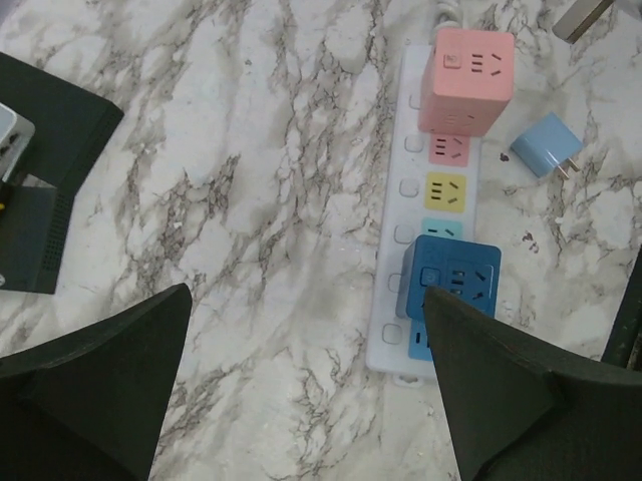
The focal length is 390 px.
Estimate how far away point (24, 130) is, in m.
0.38
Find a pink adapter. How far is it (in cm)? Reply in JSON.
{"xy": [466, 82], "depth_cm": 29.3}
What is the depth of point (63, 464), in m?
0.08
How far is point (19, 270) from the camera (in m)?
0.36
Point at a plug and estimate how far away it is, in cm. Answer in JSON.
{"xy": [547, 145], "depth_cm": 34.6}
